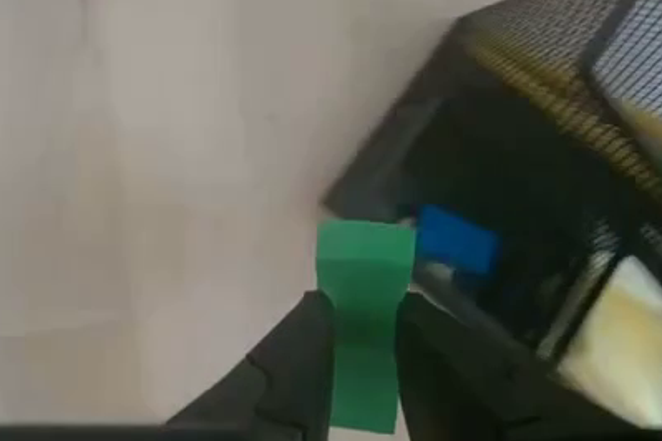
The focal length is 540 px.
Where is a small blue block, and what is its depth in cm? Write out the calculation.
Pixel: (458, 244)
Opposite edges: (448, 264), (462, 220)
Size in the image = sqrt((462 - 448)^2 + (264 - 220)^2) = 46 px
True size: about 2.0 cm
Distance = focal length * true size / size in the image = 540 * 2.0 / 46 = 23.5 cm
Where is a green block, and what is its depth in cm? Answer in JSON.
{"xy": [367, 251], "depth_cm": 10.0}
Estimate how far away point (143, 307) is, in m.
0.19
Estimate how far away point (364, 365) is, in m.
0.10
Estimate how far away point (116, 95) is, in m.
0.18
